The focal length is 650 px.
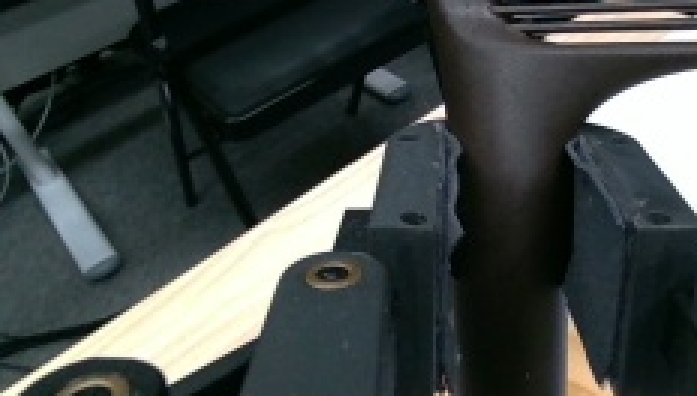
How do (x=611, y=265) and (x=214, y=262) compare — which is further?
(x=214, y=262)

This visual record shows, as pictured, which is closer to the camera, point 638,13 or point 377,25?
point 638,13

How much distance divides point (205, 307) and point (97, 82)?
1742 mm

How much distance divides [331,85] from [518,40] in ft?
3.014

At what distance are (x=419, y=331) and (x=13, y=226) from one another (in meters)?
1.663

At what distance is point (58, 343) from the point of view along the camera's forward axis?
4.242 ft

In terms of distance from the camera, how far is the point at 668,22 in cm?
9.2

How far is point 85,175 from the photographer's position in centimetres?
165.9

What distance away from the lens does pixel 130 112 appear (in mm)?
1832

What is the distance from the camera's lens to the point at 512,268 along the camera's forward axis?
0.324 feet

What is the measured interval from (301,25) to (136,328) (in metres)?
0.749

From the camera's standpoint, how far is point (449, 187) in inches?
3.59

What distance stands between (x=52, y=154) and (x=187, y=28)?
0.823m

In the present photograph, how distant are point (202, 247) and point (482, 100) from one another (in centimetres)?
133.7

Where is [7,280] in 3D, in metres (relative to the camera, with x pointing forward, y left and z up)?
(1.449, 0.671, -0.164)

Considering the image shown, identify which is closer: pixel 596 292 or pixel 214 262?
pixel 596 292

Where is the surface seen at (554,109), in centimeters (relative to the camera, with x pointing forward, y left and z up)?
(9.4, -3.1, 1.3)

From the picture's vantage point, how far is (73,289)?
1.387 m

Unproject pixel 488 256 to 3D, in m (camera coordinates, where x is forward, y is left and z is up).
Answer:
(0.100, -0.022, -0.009)

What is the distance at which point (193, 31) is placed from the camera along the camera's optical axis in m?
1.087

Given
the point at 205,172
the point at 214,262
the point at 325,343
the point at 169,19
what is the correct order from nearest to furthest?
the point at 325,343 < the point at 214,262 < the point at 169,19 < the point at 205,172

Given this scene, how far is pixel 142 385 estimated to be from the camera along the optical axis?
0.066 metres

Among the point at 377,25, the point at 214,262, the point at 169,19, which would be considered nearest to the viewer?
the point at 214,262
